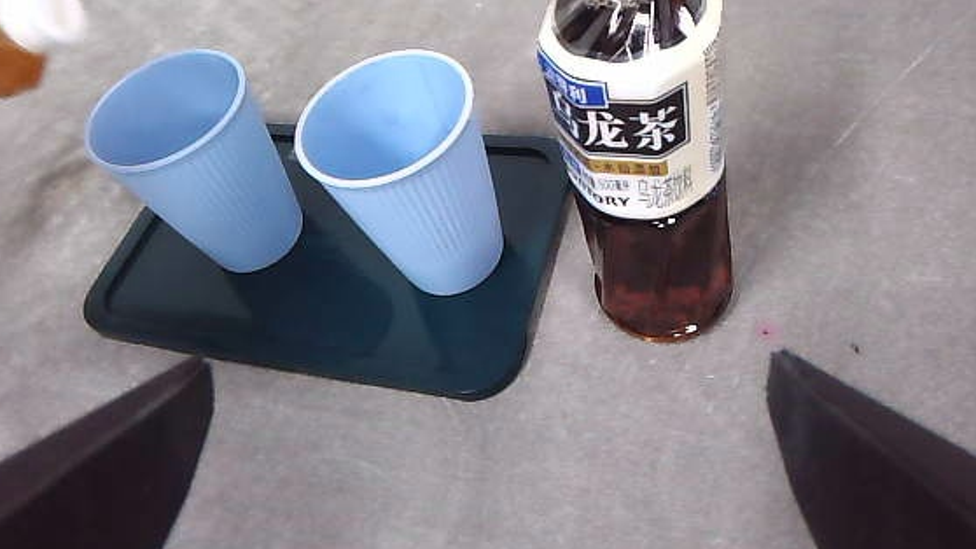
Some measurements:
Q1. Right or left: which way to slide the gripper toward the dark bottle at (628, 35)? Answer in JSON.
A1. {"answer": "right"}

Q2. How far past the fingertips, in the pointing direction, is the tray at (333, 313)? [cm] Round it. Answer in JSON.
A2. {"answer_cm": 26}

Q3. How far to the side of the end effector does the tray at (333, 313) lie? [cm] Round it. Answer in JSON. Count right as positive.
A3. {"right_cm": -8}

